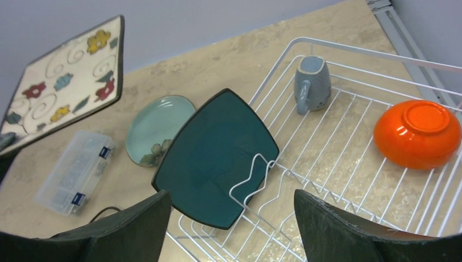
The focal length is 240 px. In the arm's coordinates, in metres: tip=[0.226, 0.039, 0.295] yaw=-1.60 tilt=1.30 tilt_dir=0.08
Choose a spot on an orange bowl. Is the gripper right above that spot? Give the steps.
Orange bowl: at (418, 126)
Spot straight below the gripper: (291, 241)
Error right in the image ≈ 0.196 m
Error up in the image ≈ 0.126 m
Image right, in the arm's axes = (cos(yaw), sin(yaw)) = (cos(-1.60), sin(-1.60)) = (-0.029, -1.000)
Image up, in the arm's axes = (-sin(yaw), cos(yaw)) = (1.000, -0.029)
Move = error right · image right + error up · image up = 0.196 · (-0.029, -1.000) + 0.126 · (1.000, -0.029) = (0.120, -0.200) m
Target = tip + move = (0.226, 0.039) + (0.120, -0.200) = (0.346, -0.161) m
Distance to move = √(0.120² + (-0.200)²) = 0.233 m
Lined up (within 0.02 m)? 0.233 ≥ 0.02, so no
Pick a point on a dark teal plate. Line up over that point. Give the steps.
Dark teal plate: at (223, 136)
Spot straight below the gripper: (291, 241)
Error right in the image ≈ -0.065 m
Error up in the image ≈ 0.132 m
Image right, in the arm's axes = (cos(yaw), sin(yaw)) = (cos(-1.60), sin(-1.60)) = (-0.029, -1.000)
Image up, in the arm's axes = (-sin(yaw), cos(yaw)) = (1.000, -0.029)
Move = error right · image right + error up · image up = -0.065 · (-0.029, -1.000) + 0.132 · (1.000, -0.029) = (0.134, 0.061) m
Target = tip + move = (0.226, 0.039) + (0.134, 0.061) = (0.360, 0.100) m
Distance to move = √(0.134² + 0.061²) = 0.147 m
Lined up already (within 0.02 m)? 0.147 ≥ 0.02, so no
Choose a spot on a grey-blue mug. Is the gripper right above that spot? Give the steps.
Grey-blue mug: at (311, 81)
Spot straight below the gripper: (291, 241)
Error right in the image ≈ 0.074 m
Error up in the image ≈ 0.231 m
Image right, in the arm's axes = (cos(yaw), sin(yaw)) = (cos(-1.60), sin(-1.60)) = (-0.029, -1.000)
Image up, in the arm's axes = (-sin(yaw), cos(yaw)) = (1.000, -0.029)
Move = error right · image right + error up · image up = 0.074 · (-0.029, -1.000) + 0.231 · (1.000, -0.029) = (0.229, -0.081) m
Target = tip + move = (0.226, 0.039) + (0.229, -0.081) = (0.455, -0.042) m
Distance to move = √(0.229² + (-0.081)²) = 0.243 m
Lined up (within 0.02 m)? 0.243 ≥ 0.02, so no
